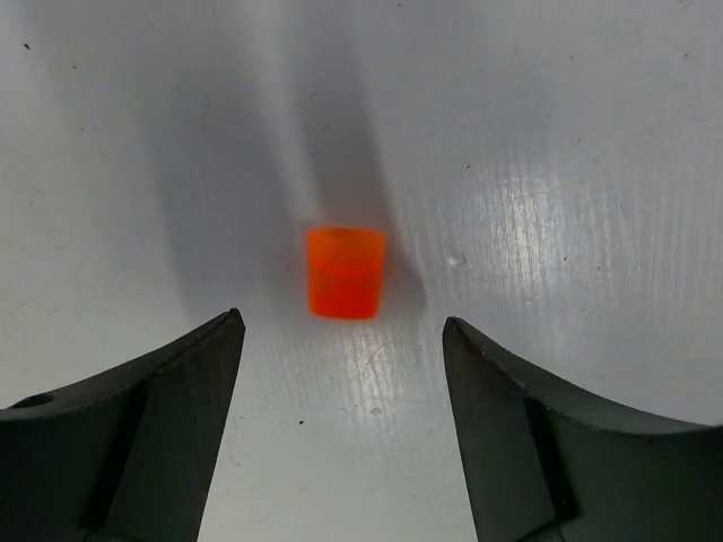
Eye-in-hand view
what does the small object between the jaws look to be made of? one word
Plastic
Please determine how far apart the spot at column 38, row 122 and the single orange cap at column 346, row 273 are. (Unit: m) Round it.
0.12
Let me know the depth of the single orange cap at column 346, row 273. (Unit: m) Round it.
0.15
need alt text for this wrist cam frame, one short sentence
A small bright cylindrical piece sits on a pale scuffed surface in front of two dark gripper fingers.
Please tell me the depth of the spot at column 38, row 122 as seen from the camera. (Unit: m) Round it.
0.15
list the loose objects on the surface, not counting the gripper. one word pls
Cap
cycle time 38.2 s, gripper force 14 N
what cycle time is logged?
38.2 s
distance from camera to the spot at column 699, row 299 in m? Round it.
0.17
